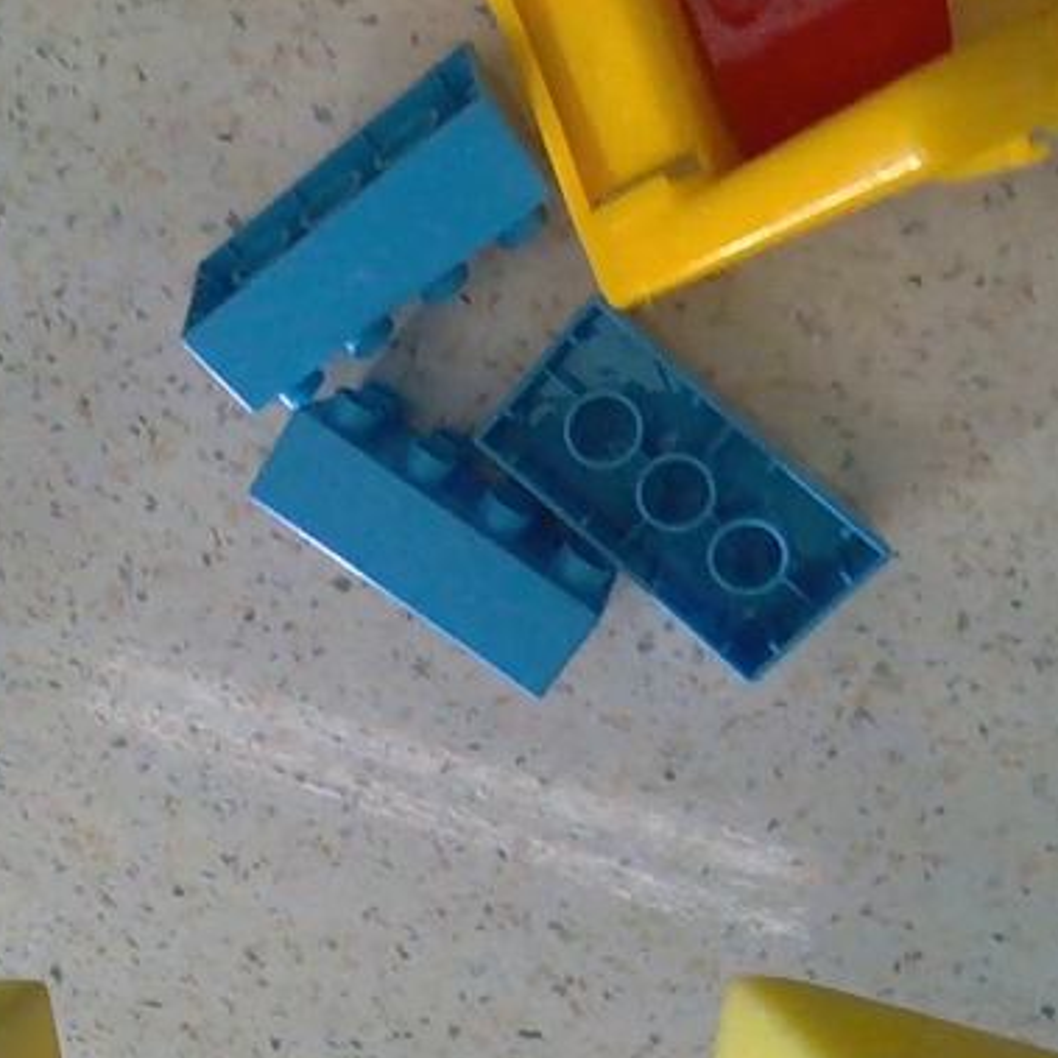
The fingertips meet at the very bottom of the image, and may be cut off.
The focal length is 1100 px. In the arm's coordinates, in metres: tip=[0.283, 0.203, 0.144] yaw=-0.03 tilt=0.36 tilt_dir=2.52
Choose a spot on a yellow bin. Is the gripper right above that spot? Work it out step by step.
Yellow bin: at (601, 115)
Where the gripper would land: (557, 681)
Gap right in the image ≈ 0.004 m
Gap up in the image ≈ 0.088 m
Image right, in the arm's axes = (cos(yaw), sin(yaw)) = (cos(-0.03), sin(-0.03)) = (1.000, -0.030)
Image up, in the arm's axes = (-sin(yaw), cos(yaw)) = (0.030, 1.000)
Move = gap right × image right + gap up × image up = 0.004 × (1.000, -0.030) + 0.088 × (0.030, 1.000) = (0.007, 0.088) m
New position = tip + move = (0.283, 0.203) + (0.007, 0.088) = (0.290, 0.291) m
Distance to move = √(0.007² + 0.088²) = 0.088 m
Lined up (within 0.02 m)? 0.088 ≥ 0.02, so no
